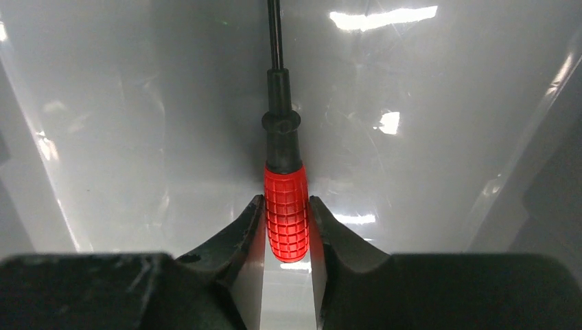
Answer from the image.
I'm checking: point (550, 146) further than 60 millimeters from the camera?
Yes.
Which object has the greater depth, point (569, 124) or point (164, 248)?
point (164, 248)
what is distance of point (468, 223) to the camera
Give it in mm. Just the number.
177
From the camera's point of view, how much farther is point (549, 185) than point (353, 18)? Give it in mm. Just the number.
25
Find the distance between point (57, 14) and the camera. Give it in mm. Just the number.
116
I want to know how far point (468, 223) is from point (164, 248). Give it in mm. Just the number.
189
